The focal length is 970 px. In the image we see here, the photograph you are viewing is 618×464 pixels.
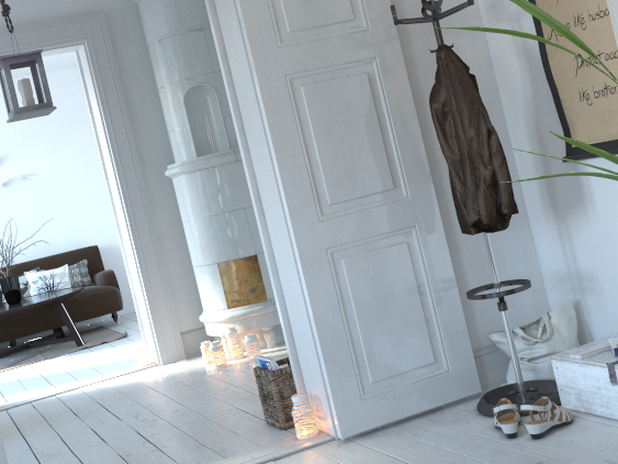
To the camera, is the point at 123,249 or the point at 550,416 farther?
the point at 123,249

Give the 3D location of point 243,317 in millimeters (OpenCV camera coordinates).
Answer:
(-436, 560, 6434)

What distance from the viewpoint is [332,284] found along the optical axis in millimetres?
3950

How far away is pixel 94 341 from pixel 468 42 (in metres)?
5.62

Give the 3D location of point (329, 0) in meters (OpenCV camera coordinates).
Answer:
(0.09, -0.95, 3.99)

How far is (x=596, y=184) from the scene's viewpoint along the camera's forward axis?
156 inches

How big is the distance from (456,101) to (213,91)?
2980 millimetres

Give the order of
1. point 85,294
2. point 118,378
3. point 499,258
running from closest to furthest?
point 499,258 < point 118,378 < point 85,294

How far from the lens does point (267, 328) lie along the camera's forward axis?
6483 mm

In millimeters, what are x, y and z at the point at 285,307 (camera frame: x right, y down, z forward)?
(-102, 326, 4256)

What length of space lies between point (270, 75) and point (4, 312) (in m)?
5.34

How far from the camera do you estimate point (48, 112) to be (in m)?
5.05

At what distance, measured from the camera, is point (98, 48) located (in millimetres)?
6670

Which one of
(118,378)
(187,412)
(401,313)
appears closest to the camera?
(401,313)

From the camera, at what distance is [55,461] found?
4717 millimetres

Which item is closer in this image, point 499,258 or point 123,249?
point 499,258

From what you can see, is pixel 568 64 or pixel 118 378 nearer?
pixel 568 64

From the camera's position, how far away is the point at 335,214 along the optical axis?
3969mm

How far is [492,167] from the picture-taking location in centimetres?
376

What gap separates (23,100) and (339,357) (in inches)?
86.2

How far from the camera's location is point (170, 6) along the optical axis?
6.40 m

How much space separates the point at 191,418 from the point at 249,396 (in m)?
0.36

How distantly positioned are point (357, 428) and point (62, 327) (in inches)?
279
